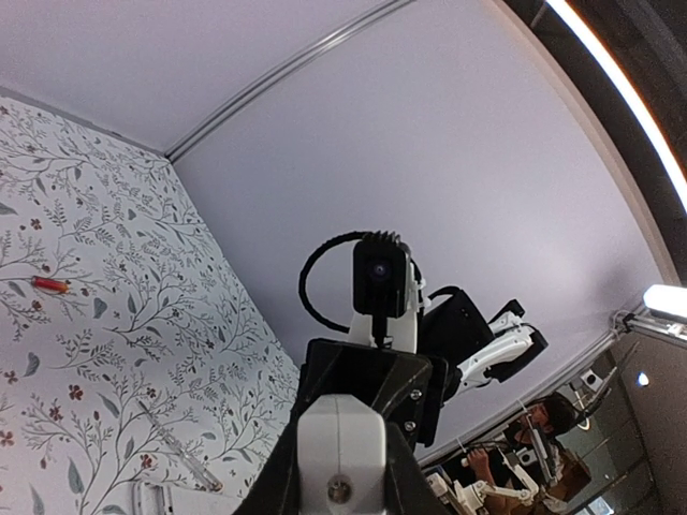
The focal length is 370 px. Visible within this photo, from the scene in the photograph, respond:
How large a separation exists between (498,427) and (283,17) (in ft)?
3.53

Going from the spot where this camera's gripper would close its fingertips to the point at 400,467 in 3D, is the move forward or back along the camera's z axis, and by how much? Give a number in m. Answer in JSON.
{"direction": "back", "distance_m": 0.024}

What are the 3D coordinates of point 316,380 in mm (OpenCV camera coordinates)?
(-13, 70, 193)

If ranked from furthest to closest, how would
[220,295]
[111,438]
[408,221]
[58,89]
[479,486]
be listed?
1. [479,486]
2. [408,221]
3. [220,295]
4. [58,89]
5. [111,438]

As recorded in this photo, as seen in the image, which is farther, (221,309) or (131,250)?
(221,309)

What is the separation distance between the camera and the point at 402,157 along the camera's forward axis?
81.9 cm

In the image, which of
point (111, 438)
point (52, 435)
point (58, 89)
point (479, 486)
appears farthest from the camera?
point (479, 486)

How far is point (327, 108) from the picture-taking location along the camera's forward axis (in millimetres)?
839

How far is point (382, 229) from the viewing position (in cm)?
82.2

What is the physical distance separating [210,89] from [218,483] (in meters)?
0.77

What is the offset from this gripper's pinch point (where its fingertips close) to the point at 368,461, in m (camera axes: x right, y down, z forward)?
(0.006, -0.007, -0.024)

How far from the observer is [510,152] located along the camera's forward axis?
79.1cm

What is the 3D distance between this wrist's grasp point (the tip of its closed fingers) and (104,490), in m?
0.28

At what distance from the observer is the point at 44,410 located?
21.8 cm

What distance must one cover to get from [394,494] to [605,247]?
965mm

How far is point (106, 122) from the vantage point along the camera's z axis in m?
0.60

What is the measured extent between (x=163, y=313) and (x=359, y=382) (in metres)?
0.35

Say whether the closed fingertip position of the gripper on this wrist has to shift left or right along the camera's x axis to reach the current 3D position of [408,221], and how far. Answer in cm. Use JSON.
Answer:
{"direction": "right", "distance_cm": 15.4}

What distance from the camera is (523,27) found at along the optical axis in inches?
79.18

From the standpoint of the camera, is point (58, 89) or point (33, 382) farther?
point (58, 89)

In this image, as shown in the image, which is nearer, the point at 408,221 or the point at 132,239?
the point at 132,239

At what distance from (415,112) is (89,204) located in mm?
710

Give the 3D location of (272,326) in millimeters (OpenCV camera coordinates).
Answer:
(-160, 175, 844)

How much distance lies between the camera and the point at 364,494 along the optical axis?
0.222 ft

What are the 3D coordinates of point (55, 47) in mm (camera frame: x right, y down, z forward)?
(-421, -303, 369)

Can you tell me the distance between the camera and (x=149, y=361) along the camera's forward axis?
38.7cm

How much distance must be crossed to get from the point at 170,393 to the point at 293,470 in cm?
38.9
